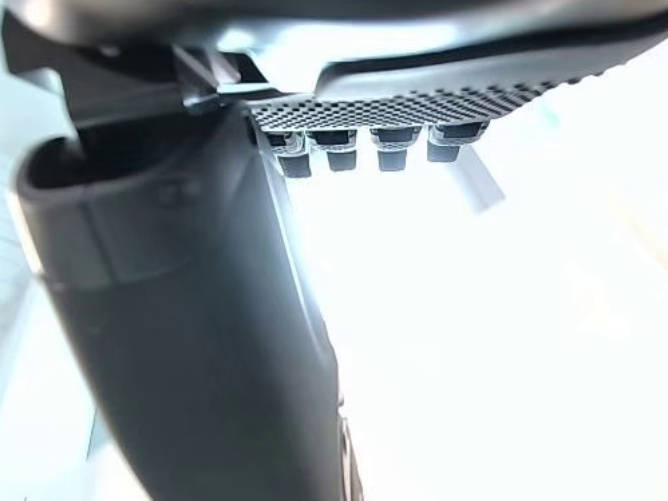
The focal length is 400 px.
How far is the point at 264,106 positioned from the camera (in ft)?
0.227

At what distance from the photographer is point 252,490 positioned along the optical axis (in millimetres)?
65

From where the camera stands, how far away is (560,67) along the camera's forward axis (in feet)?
0.173

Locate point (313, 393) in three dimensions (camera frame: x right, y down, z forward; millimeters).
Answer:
(-3, 24, 70)

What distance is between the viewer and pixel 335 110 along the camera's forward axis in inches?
2.81

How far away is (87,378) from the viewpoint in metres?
0.057

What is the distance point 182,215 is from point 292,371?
0.030 metres

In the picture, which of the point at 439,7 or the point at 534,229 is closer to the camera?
the point at 439,7

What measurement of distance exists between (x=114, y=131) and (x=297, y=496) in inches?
2.43

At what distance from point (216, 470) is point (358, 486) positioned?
0.169ft

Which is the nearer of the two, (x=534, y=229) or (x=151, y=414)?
(x=151, y=414)

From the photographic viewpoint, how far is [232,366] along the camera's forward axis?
59 mm

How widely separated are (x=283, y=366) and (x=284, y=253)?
0.057ft

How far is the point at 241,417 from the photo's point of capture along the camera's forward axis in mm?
62

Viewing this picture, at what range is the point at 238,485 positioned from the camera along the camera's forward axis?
6.4cm

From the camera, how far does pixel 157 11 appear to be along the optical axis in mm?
45

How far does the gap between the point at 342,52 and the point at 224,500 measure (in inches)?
2.69

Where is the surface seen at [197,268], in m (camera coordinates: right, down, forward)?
(-0.018, 0.002, 0.054)

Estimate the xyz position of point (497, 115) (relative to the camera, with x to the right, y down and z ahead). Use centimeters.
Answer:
(3.3, -2.7, 7.8)
